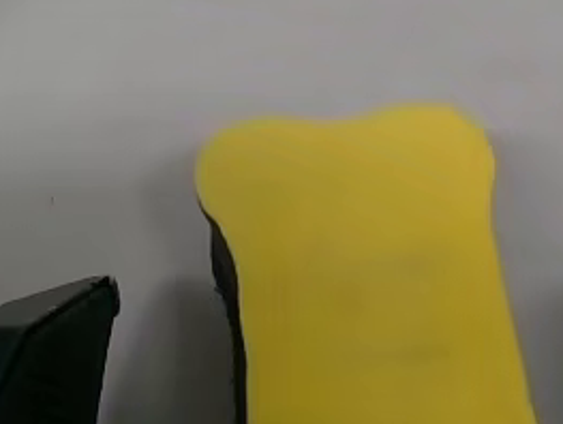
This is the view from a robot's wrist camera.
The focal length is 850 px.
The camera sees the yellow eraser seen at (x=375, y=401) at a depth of 9.1 cm.
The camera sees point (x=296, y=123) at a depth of 11.0 cm.
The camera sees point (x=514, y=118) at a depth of 12.5 cm.
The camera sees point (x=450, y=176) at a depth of 10.6 cm.
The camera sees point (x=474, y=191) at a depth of 10.5 cm.
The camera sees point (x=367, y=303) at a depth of 9.7 cm.
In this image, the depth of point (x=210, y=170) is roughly 10.6 cm.
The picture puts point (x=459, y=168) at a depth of 10.7 cm.
